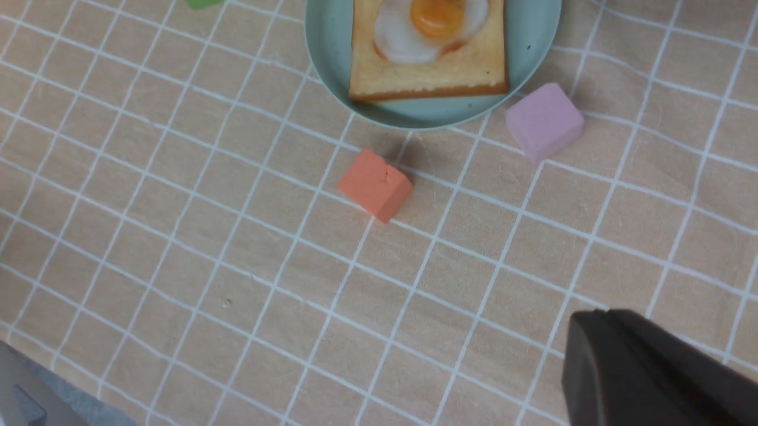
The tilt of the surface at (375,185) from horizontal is 3 deg.
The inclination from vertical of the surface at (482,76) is 89 deg.
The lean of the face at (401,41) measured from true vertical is 87 deg.
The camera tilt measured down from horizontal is 72 deg.
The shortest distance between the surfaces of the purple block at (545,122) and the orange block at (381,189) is 2.9 inches.
